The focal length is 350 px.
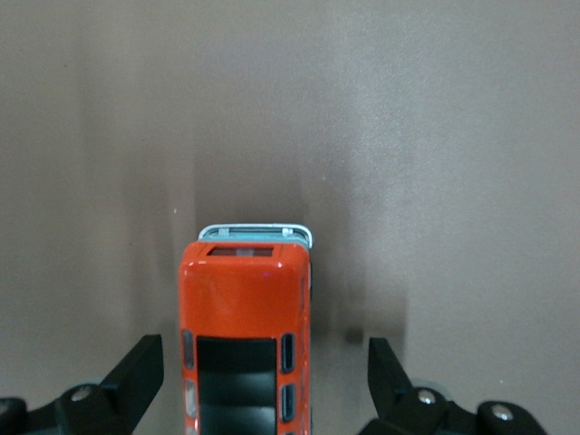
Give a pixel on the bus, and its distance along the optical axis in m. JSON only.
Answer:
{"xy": [245, 334], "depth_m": 0.113}

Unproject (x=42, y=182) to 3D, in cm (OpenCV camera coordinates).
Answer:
(-11.9, -1.7, 16.6)

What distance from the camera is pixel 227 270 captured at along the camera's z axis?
4.43 inches

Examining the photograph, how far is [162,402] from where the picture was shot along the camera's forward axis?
17.4 cm

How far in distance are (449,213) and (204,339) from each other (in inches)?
4.63

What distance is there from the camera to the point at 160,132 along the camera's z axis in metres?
0.16

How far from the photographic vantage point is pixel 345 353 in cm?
16.8

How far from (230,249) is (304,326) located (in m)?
0.04

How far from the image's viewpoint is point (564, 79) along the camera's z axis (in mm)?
151

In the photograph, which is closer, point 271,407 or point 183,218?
point 271,407

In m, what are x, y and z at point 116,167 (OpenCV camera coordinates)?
(-0.082, -0.024, 0.163)

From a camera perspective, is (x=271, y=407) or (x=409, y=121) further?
(x=409, y=121)

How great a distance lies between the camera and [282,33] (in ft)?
0.51

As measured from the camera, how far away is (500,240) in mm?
160

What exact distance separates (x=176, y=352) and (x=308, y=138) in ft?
0.40

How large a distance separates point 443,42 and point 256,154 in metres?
0.10

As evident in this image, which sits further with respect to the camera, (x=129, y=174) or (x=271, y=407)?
(x=129, y=174)

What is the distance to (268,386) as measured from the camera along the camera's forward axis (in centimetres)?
11.5
